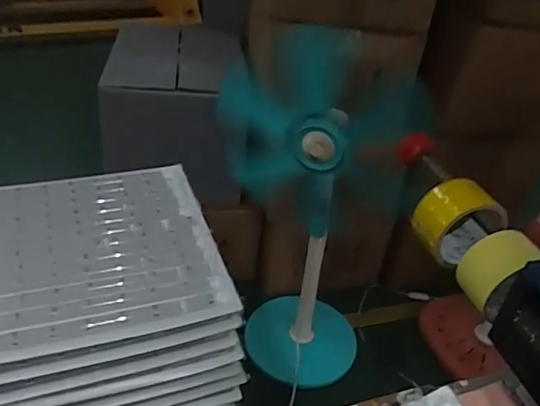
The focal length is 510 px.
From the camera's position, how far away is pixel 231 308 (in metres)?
0.633

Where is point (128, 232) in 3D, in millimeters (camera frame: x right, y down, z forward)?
(-199, 42, 717)

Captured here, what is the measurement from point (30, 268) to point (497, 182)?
1.190 metres

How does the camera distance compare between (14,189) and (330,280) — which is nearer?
(14,189)

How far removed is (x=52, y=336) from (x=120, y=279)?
106mm

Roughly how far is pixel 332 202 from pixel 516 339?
32.28 inches

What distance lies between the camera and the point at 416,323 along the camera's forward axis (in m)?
1.381

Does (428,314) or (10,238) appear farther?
(428,314)

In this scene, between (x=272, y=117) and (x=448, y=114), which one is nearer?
(x=272, y=117)

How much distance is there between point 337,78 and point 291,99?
0.358 feet

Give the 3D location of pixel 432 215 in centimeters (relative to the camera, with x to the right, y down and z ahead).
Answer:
(17.9, 1.4, 56.3)

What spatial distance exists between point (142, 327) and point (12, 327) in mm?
140

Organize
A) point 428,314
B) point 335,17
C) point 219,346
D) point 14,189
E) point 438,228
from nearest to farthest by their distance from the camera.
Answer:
point 438,228 < point 219,346 < point 14,189 < point 335,17 < point 428,314

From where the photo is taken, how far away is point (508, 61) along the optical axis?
44.79 inches

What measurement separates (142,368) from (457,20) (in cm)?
89.5

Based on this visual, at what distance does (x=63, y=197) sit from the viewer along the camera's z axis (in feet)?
2.530

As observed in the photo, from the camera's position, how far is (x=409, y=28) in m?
1.110

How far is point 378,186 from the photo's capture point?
3.966ft

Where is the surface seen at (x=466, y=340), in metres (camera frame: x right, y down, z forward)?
(0.508, 0.355, 1.314)

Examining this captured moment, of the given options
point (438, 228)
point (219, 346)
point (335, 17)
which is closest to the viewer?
point (438, 228)

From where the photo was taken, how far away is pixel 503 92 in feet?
3.931

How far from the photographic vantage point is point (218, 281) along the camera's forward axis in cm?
66.3

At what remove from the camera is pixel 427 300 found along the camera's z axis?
145.7 centimetres
